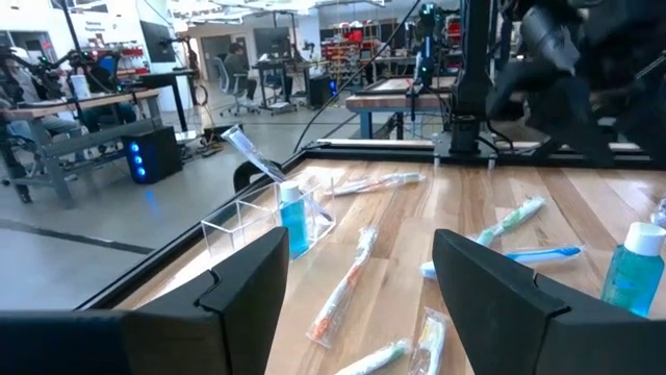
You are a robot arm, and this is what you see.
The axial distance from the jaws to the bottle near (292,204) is 29 centimetres.
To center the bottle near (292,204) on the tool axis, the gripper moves 6 centimetres to the left and 10 centimetres down.
